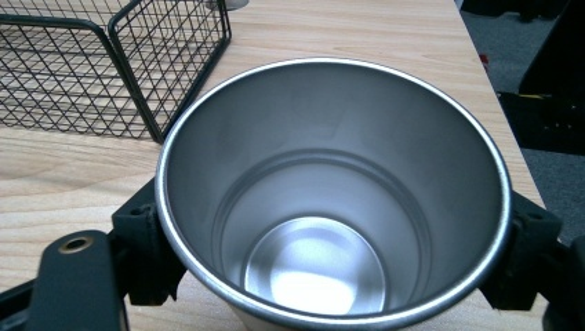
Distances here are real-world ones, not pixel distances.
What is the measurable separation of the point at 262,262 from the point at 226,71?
0.181 m

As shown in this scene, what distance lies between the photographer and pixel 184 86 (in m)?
0.234

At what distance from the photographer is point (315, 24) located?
11.64 inches

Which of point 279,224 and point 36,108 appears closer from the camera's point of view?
point 279,224

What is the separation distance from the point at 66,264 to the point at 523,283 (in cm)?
9.5

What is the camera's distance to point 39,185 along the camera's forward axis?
0.172 metres

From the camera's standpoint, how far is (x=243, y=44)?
0.272 metres

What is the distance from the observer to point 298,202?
0.377ft

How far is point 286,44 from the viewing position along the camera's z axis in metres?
0.271

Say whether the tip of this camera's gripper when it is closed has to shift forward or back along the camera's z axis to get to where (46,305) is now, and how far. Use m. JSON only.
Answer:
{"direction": "back", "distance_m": 0.066}

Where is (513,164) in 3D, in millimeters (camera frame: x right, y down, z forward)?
(133, -1, 177)

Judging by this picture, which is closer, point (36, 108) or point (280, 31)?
point (36, 108)

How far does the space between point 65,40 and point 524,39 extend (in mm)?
1901

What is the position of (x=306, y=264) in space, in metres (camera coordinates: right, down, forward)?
(0.006, 0.036, 0.111)

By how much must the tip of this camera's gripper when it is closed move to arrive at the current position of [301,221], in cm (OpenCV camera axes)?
(-0.5, 1.4, 0.7)

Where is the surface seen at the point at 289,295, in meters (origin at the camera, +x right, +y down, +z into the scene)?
(-0.001, 0.045, 0.103)

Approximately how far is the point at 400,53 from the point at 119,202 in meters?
0.243

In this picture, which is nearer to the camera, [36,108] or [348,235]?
[348,235]

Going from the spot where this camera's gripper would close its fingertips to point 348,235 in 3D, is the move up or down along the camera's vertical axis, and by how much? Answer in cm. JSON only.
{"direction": "down", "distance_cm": 1.9}

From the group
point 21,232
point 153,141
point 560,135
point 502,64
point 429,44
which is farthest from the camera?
point 502,64

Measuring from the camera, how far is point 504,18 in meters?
1.635

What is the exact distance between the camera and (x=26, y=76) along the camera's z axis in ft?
0.813

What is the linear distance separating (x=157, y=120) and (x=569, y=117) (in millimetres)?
1282

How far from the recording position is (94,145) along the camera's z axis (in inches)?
7.61

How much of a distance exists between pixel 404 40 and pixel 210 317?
269 millimetres

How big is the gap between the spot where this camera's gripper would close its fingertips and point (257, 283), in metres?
0.040

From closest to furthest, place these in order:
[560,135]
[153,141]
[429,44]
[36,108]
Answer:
[153,141] → [36,108] → [429,44] → [560,135]
